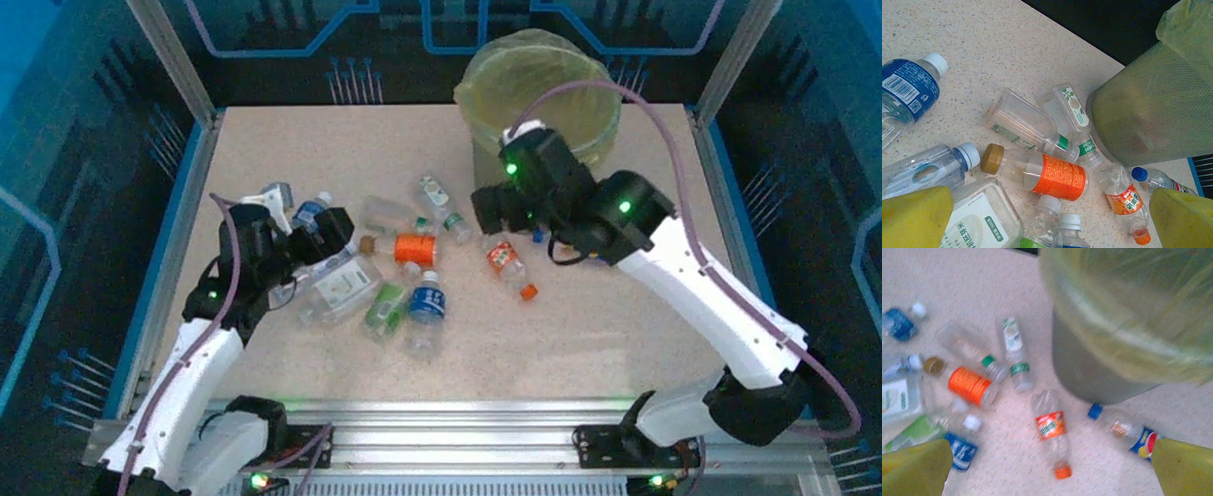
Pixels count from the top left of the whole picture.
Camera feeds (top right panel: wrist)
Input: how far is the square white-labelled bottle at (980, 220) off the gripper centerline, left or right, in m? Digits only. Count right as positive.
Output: -0.073
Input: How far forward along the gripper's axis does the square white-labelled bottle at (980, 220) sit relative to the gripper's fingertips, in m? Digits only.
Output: 0.073
